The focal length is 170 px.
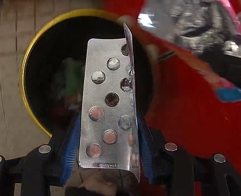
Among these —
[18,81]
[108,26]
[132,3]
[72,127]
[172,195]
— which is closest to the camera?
[172,195]

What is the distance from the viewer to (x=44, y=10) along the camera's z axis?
73.3cm

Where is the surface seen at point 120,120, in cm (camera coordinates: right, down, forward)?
(0.0, 1.7, 12.5)

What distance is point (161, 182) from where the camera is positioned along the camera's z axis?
7.3cm

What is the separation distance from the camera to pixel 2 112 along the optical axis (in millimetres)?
654

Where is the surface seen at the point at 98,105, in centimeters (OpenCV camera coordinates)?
(-1.7, 0.6, 13.0)

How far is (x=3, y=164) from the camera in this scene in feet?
0.21

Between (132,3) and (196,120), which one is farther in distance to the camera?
(132,3)

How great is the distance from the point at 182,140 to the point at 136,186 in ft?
1.81

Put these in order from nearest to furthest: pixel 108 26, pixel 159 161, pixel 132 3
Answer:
pixel 159 161 < pixel 108 26 < pixel 132 3

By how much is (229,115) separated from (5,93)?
859 mm

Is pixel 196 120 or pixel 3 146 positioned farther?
pixel 3 146

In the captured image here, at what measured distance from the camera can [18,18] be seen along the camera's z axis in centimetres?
68.3

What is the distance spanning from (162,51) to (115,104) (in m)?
0.38

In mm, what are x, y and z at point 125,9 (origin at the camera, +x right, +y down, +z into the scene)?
(26, -340, 587)

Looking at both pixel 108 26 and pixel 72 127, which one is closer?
pixel 72 127

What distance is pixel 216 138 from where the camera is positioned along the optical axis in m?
0.33

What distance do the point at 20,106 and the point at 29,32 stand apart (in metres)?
0.38

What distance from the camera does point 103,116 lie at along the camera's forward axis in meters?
0.13

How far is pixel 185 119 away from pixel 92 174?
565mm

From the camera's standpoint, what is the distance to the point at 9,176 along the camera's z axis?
0.212ft

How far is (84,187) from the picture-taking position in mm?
652

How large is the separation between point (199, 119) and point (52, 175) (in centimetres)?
37.9
